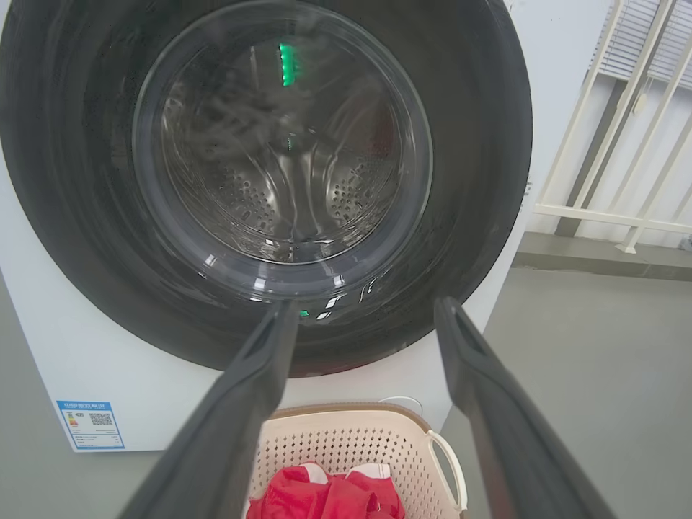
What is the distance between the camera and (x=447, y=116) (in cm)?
35.4

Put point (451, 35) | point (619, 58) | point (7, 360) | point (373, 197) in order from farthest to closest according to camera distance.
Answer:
point (619, 58)
point (7, 360)
point (373, 197)
point (451, 35)

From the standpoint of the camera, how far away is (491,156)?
1.174 feet

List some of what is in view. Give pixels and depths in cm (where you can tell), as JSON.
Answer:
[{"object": "red clothes", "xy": [329, 497]}, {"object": "white railing", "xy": [682, 145], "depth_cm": 128.0}, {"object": "basket", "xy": [365, 439], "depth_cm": 52.5}]

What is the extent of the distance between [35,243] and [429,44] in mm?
441

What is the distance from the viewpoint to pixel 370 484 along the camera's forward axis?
1.603ft

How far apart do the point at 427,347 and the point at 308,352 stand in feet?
0.54

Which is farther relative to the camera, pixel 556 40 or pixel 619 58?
pixel 619 58

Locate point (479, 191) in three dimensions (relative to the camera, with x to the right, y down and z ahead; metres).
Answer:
(0.147, -0.075, 0.381)

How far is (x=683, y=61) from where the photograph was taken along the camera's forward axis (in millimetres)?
1148

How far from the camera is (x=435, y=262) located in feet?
1.40

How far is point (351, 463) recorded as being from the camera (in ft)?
1.76

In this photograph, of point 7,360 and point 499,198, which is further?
point 7,360

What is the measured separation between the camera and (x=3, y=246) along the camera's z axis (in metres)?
0.37

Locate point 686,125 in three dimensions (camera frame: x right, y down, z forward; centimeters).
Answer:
(132.4, -52.8, 126.0)

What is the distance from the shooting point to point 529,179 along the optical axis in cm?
38.7

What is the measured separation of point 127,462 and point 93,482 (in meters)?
0.05

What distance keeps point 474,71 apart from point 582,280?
58.09 inches
